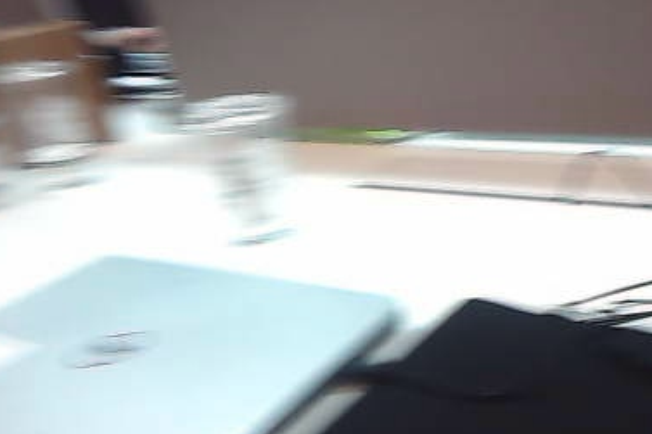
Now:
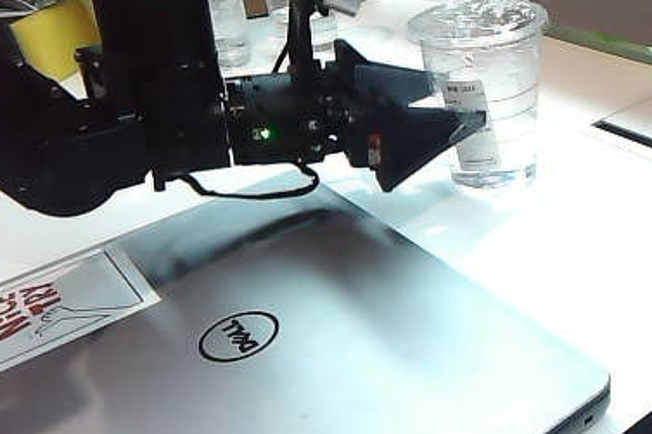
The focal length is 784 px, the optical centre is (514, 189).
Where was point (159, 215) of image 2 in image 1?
out of view
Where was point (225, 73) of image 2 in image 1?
out of view
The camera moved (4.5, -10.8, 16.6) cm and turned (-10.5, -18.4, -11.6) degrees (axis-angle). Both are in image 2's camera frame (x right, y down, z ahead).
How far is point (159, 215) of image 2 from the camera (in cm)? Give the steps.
In image 1: out of view, so can't triangulate
Estimated depth ≈ 57.6 cm
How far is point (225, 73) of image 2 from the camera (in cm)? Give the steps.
In image 1: out of view, so can't triangulate
Estimated depth ≈ 85.3 cm
